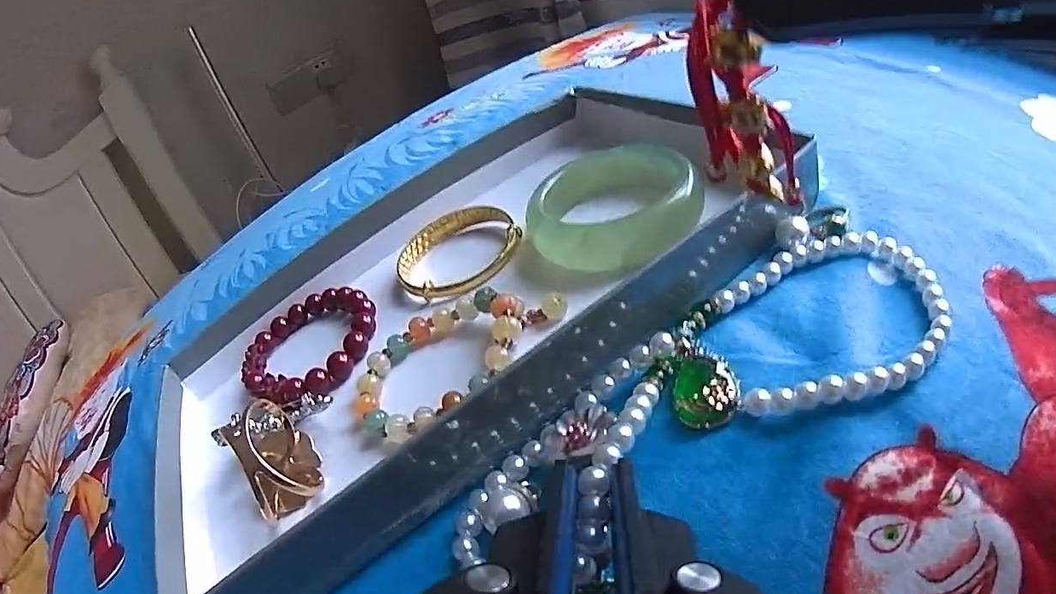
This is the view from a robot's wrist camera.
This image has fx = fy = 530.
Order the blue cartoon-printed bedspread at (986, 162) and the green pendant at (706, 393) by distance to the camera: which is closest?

The green pendant

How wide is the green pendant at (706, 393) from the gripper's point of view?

Around 20 millimeters

